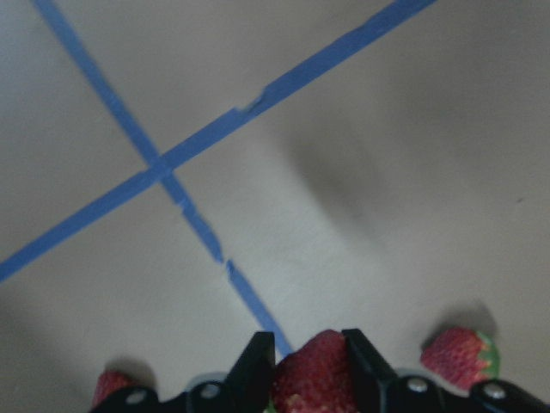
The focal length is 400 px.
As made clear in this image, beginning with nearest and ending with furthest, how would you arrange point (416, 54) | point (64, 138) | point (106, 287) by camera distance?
point (416, 54) < point (64, 138) < point (106, 287)

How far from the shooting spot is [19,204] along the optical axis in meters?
0.231

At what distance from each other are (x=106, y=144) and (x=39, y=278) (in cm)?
10.0

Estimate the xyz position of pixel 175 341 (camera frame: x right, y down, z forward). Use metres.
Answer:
(-0.062, 0.082, 0.247)

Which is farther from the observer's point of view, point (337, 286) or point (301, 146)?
point (337, 286)

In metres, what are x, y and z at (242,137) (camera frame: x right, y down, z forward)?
(-0.017, -0.036, 0.205)

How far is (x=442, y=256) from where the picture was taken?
0.696 feet

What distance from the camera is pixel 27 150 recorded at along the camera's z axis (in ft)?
0.722

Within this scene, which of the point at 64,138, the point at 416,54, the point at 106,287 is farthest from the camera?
the point at 106,287

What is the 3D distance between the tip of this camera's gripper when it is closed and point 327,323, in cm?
7.4

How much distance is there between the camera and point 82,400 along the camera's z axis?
0.891ft

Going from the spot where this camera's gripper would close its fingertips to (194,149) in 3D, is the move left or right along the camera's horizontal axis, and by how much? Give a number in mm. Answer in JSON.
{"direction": "left", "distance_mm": 55}

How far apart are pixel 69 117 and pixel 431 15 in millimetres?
187

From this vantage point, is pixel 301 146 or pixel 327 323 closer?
pixel 301 146

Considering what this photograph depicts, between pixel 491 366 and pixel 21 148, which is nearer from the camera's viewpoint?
pixel 491 366

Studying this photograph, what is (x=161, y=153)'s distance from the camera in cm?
21.2

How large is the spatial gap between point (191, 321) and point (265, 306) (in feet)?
0.156

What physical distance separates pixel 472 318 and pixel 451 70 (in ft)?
0.437

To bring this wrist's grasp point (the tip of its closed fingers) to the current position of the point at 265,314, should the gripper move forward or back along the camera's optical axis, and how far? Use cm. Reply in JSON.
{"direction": "forward", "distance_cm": 7.4}

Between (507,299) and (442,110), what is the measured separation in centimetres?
10.9

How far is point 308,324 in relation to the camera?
0.233 metres

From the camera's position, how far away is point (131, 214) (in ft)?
0.737

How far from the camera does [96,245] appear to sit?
233 mm

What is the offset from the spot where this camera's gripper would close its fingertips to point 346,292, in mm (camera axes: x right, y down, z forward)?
(27, -10, 64)

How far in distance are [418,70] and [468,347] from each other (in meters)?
0.139

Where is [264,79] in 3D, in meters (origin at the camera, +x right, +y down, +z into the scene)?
(-0.006, -0.063, 0.195)

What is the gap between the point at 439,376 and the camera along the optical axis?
214 millimetres
